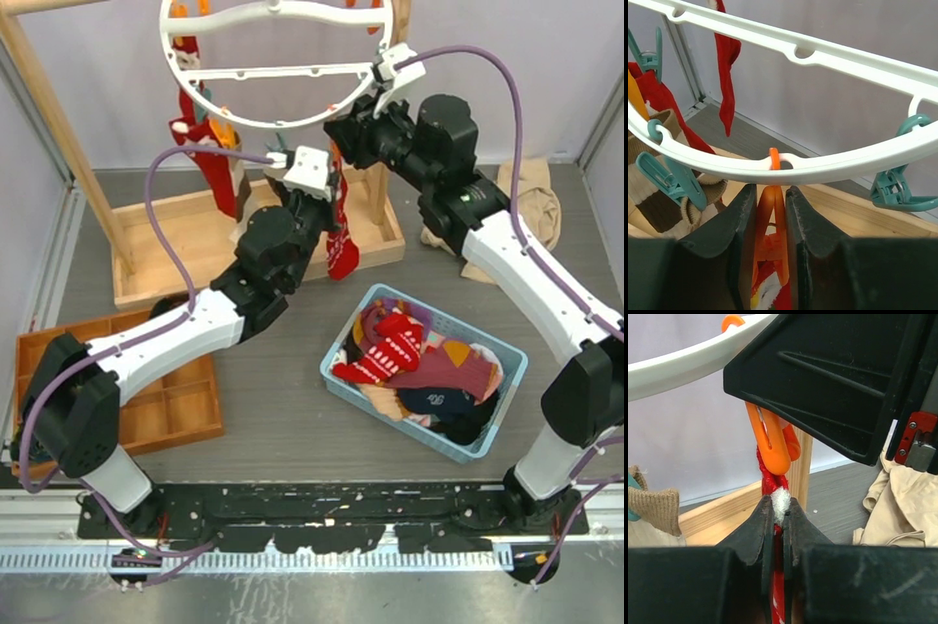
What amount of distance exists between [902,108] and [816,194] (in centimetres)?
21.5

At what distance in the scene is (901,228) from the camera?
0.507 metres

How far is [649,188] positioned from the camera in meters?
0.217

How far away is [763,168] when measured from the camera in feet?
0.438

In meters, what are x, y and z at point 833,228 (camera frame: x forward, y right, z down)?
(0.091, 0.016, 0.023)

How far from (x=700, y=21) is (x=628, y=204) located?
502 millimetres

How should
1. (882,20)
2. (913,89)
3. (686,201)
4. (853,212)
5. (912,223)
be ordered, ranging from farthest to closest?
(853,212) → (912,223) → (882,20) → (686,201) → (913,89)

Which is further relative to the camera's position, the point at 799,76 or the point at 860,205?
the point at 799,76

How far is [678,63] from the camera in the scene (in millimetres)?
770

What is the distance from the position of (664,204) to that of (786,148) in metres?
0.475

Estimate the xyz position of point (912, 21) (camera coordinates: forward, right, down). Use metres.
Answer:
(0.369, 0.164, -0.169)

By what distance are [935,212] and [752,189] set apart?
20.25 inches

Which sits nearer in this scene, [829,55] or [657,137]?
[829,55]

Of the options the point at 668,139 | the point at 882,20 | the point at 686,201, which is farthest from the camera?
the point at 882,20

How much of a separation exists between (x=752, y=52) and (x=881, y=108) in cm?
28.9

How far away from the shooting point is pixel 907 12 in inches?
14.37

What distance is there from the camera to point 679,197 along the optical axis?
8.05 inches

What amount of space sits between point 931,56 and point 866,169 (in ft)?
1.091

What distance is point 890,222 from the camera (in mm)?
511

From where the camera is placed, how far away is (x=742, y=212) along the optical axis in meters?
0.104

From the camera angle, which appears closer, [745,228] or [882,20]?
[745,228]

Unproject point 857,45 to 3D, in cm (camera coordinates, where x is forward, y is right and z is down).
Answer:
(43.9, 11.2, -16.5)

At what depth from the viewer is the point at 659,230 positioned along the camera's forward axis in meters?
0.231
